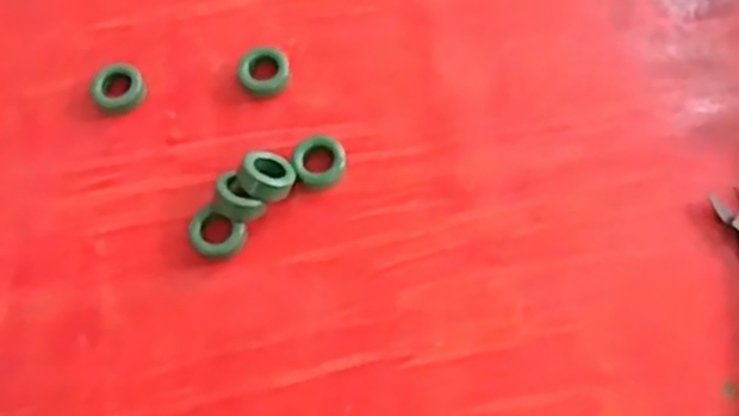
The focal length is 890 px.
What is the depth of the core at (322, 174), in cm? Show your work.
Edge pixels: (290, 161), (346, 161)
Actual span ~ 3.3 cm
Span in the image = 346 - 290 = 56 px
Depth = focal length * actual span / span in the image = 890 * 3.3 / 56 = 52.4 cm
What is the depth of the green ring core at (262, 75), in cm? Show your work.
Edge pixels: (235, 72), (290, 72)
Actual span ~ 3.3 cm
Span in the image = 290 - 235 = 55 px
Depth = focal length * actual span / span in the image = 890 * 3.3 / 55 = 53.4 cm
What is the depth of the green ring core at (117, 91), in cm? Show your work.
Edge pixels: (88, 89), (146, 89)
Actual span ~ 3.6 cm
Span in the image = 146 - 88 = 58 px
Depth = focal length * actual span / span in the image = 890 * 3.6 / 58 = 55.2 cm
